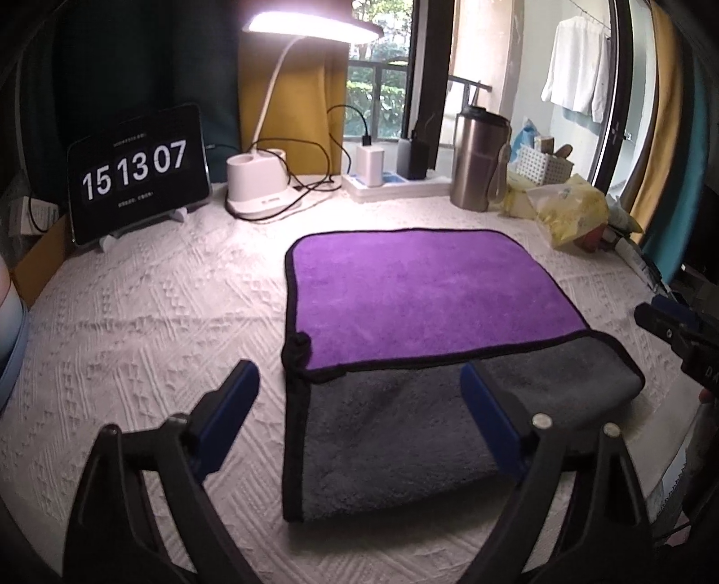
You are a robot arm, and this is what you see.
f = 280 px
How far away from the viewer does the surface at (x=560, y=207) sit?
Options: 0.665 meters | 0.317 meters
0.317 meters
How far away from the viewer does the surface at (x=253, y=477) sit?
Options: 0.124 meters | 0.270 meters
0.124 meters
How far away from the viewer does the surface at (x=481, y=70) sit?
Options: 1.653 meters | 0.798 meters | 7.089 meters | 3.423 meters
1.653 meters
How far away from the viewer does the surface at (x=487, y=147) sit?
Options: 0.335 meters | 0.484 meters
0.335 meters
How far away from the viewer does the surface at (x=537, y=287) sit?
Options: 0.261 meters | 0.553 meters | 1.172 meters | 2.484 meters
0.261 meters
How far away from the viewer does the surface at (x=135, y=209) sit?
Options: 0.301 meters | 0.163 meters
0.301 meters
